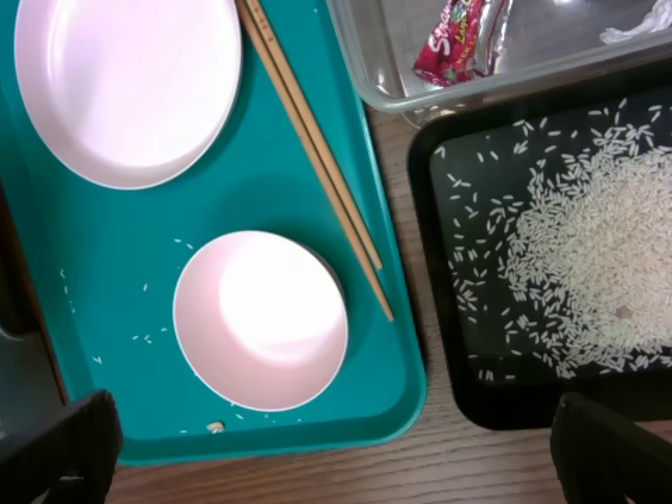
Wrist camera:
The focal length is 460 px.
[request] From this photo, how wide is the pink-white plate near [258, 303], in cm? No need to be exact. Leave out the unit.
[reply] 13
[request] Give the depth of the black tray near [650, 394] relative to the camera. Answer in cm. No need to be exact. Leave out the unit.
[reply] 27
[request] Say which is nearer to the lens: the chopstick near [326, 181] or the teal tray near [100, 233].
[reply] chopstick
